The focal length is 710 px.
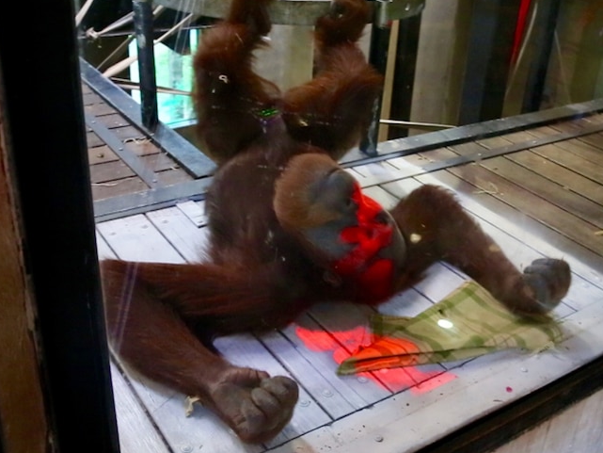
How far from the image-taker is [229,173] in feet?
3.61

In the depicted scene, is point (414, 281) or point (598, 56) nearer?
point (414, 281)

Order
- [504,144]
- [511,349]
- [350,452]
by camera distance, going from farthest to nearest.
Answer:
[504,144]
[511,349]
[350,452]

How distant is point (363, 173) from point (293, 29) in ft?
1.10

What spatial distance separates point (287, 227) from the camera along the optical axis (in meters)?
1.00

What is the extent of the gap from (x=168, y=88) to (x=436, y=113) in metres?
0.88

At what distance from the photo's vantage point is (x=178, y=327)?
92cm

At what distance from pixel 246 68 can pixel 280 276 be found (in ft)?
1.08

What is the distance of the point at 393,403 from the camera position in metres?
0.92

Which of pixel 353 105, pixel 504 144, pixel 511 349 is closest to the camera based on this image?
pixel 511 349

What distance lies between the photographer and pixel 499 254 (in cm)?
118

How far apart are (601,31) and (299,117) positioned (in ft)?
3.48

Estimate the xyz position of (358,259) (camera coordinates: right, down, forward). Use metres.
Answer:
(0.08, 0.05, 1.04)

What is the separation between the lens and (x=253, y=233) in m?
1.03

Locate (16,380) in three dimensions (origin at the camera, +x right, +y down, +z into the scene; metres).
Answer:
(-0.20, 0.11, 0.52)

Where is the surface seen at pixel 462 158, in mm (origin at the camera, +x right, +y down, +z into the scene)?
(368, -155, 1617)

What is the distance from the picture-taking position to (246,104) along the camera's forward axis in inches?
43.6

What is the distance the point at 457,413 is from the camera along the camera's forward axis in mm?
904

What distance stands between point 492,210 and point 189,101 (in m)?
0.64

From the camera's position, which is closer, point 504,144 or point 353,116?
point 353,116

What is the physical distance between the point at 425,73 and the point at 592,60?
443 millimetres

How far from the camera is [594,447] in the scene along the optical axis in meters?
1.17

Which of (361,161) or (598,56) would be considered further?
(598,56)
